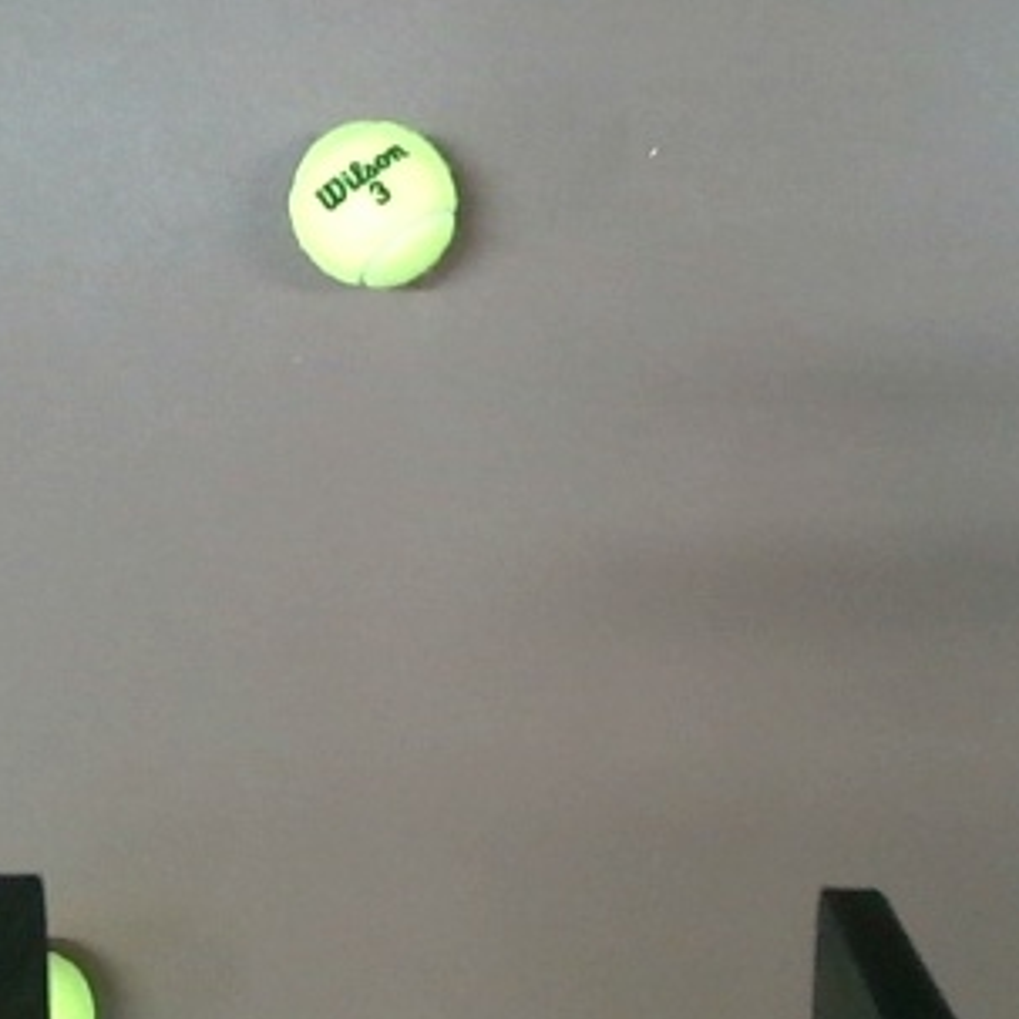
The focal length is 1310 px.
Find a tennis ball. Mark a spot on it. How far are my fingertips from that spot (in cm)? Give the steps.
Where the fingertips would meet: pixel (433, 961), depth ≈ 16.4 cm
Tennis ball: pixel (374, 203), depth ≈ 51.6 cm
Forward = object depth - fingertip depth = 51.6 - 16.4 = 35.2 cm
Right of the fingertips ≈ -4.5 cm
Down from the fingertips ≈ -16.7 cm
Straight-line distance = sqrt(forward^2 + right^2 + down^2) = sqrt(35.2^2 + (-4.5)^2 + (-16.7)^2) = 39.2 cm
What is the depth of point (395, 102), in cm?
56.8
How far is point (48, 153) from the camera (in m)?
0.573
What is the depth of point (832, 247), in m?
0.579
